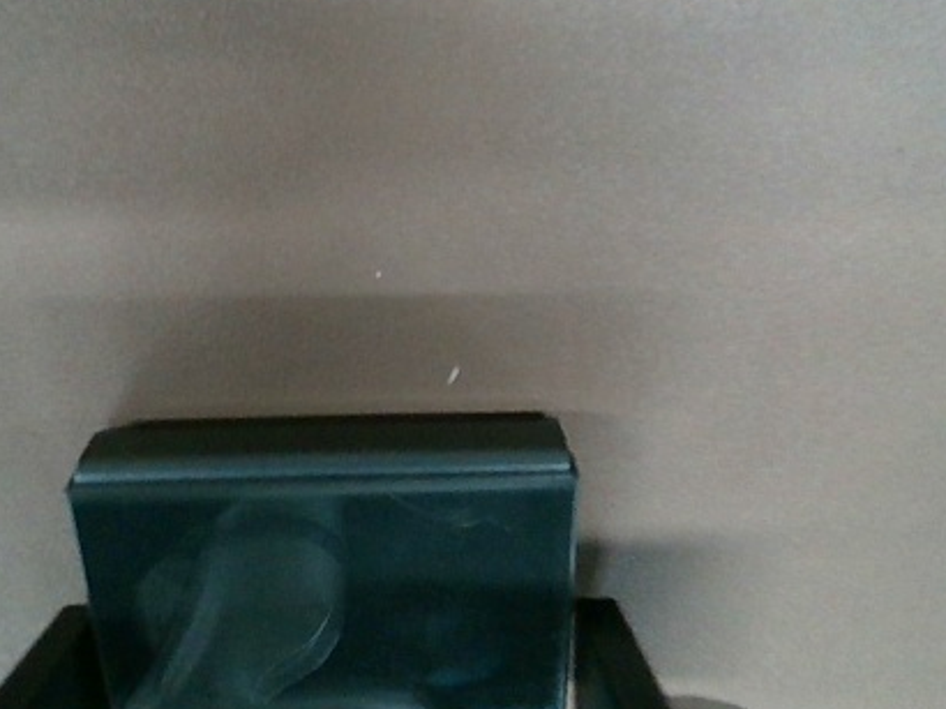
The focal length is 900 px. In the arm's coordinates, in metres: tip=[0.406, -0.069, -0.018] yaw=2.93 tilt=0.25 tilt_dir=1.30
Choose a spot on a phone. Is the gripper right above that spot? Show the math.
Phone: pixel (326, 636)
Where the gripper would land: (340, 626)
Offset right in the image ≈ 0.000 m
Offset up in the image ≈ 0.021 m
Image right, in the arm's axes = (cos(yaw), sin(yaw)) = (cos(2.93), sin(2.93)) = (-0.978, 0.210)
Image up, in the arm's axes = (-sin(yaw), cos(yaw)) = (-0.210, -0.978)
Move = offset right * image right + offset up * image up = 0.000 * (-0.978, 0.210) + 0.021 * (-0.210, -0.978) = (-0.004, -0.021) m
Goal = tip + move = (0.406, -0.069) + (-0.004, -0.021) = (0.402, -0.090) m
Length of the move = sqrt((-0.004)^2 + (-0.021)^2) = 0.021 m
Lined up (within 0.02 m)? 0.021 >= 0.02, so no
